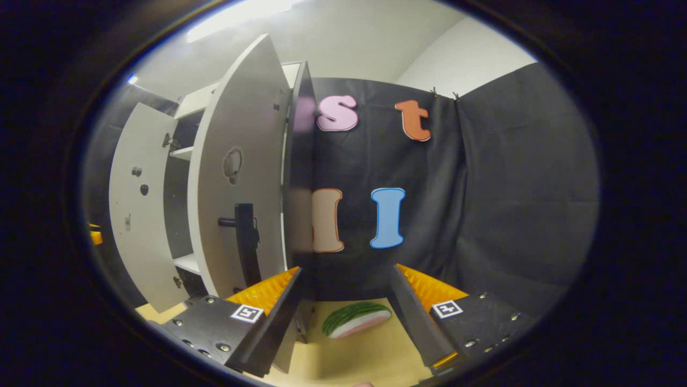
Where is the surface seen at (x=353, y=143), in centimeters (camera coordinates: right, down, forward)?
(4.4, -28.7, 76.8)

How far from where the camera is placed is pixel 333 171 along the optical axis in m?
0.768

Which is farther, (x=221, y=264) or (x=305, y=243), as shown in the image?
(x=305, y=243)

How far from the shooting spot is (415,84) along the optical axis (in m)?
1.182

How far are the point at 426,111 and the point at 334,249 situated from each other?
38.72 inches

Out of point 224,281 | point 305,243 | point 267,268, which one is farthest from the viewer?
point 305,243

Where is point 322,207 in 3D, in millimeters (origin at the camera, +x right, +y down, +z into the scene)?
(-99, 48, 774)

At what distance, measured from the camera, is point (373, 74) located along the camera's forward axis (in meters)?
1.522

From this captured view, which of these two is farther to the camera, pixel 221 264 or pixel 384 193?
pixel 384 193

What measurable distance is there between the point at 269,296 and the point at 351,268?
806mm

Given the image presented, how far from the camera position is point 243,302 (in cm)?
7.5

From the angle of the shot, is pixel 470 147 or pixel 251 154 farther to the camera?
pixel 470 147

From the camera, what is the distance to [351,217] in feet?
2.606

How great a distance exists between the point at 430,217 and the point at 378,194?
317 millimetres

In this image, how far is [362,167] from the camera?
0.779 m

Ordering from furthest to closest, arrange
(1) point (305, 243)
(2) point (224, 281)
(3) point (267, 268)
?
(1) point (305, 243)
(3) point (267, 268)
(2) point (224, 281)

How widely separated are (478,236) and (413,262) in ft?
1.297

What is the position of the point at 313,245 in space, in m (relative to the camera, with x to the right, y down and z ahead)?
(-0.144, 0.247, 0.751)

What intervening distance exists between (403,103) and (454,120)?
1.140ft

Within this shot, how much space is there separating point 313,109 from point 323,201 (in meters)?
0.485

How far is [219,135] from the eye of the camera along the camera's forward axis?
152mm

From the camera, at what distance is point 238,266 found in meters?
0.192

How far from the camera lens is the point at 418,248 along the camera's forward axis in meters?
0.831
